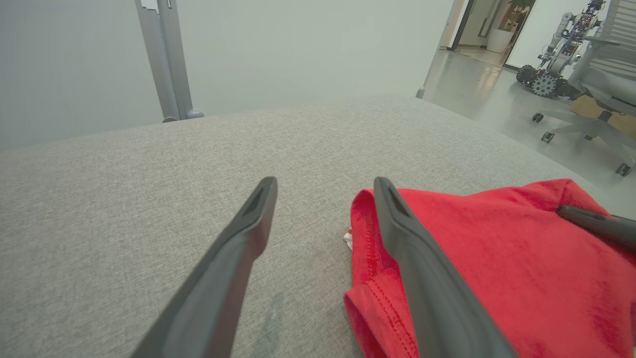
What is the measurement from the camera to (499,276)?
0.522 feet

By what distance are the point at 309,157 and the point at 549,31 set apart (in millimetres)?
4057

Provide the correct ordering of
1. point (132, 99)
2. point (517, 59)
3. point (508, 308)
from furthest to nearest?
point (517, 59)
point (132, 99)
point (508, 308)

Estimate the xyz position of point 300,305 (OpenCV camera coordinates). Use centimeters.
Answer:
(-1.2, 7.9, 14.7)

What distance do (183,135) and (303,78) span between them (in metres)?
0.51

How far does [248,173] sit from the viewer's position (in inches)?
9.08

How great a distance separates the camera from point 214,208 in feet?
0.62

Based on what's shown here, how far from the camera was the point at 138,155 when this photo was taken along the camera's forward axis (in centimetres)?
23.3

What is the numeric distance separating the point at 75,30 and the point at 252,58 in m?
0.33

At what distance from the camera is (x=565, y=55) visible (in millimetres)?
2293

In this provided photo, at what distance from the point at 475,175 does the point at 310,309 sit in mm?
252

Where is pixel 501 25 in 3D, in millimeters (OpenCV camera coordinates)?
(2777, -2284, 3602)

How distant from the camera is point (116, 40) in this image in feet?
1.40

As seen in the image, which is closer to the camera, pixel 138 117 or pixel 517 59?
pixel 138 117

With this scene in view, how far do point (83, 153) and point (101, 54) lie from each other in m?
0.33

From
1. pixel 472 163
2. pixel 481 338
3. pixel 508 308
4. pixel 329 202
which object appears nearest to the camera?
pixel 481 338

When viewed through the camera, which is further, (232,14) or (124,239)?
(232,14)

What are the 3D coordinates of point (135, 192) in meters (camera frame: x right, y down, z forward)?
(-0.148, 0.015, 0.191)

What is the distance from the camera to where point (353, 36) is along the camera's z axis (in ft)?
2.38

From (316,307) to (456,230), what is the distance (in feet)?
0.37

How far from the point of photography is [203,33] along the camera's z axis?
513 millimetres

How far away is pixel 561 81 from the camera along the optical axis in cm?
238.1
